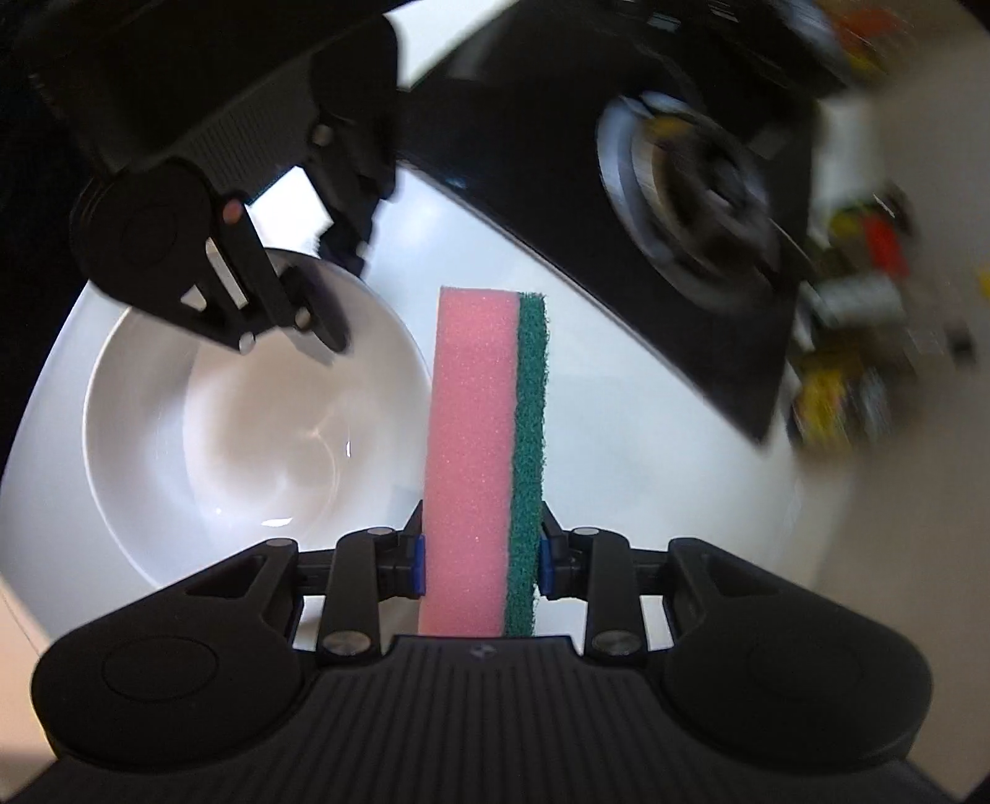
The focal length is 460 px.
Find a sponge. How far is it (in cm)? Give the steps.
Pixel: (482, 495)
Opposite edges: (427, 461), (542, 466)
Apparent size = √((542 - 427)² + (466 - 461)²) = 115 px
Physical size ≈ 2.7 cm
Depth = focal length · physical size / apparent size = 460 · 2.7 / 115 = 10.8 cm
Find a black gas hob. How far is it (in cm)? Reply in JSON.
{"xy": [503, 118], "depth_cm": 28.4}
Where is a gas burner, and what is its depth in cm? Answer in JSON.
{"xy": [727, 263], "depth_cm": 33.0}
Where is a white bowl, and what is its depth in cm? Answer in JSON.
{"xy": [211, 450], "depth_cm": 22.1}
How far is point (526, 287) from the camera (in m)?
0.29
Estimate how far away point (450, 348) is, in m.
0.11
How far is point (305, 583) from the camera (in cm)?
8.7
